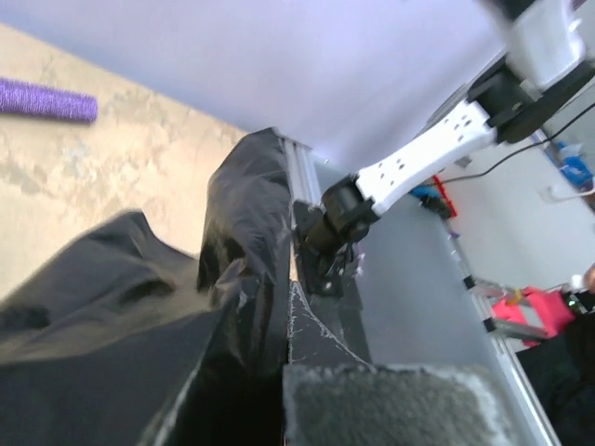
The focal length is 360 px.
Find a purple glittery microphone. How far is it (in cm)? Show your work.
Position in the image: (21, 98)
Opposite edges: (46, 116), (50, 88)
Span in the image = sqrt((50 - 46)**2 + (116 - 88)**2) = 28 px
Actual span ~ 3.8 cm
Depth = focal length * actual span / span in the image = 360 * 3.8 / 28 = 48.9 cm
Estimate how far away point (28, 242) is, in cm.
38.1
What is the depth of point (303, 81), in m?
0.719
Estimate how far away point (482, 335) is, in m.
0.802
